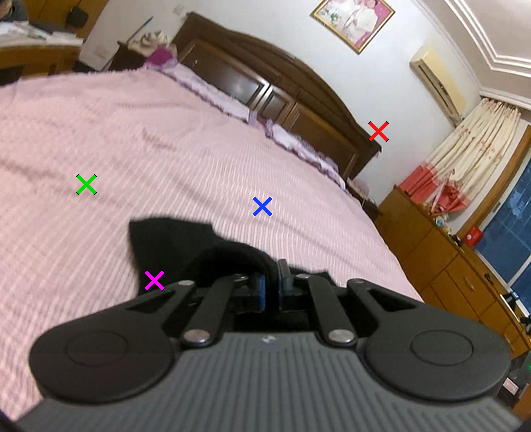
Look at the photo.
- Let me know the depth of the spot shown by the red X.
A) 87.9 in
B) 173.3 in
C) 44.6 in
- A
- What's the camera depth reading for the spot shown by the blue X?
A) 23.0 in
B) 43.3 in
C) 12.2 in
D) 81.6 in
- A
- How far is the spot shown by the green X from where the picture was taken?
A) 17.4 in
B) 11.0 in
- B
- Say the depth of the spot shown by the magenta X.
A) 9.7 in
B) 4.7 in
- A
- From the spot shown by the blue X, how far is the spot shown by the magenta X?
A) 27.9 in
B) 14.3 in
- B
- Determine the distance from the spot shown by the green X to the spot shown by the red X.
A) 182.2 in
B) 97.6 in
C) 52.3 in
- B
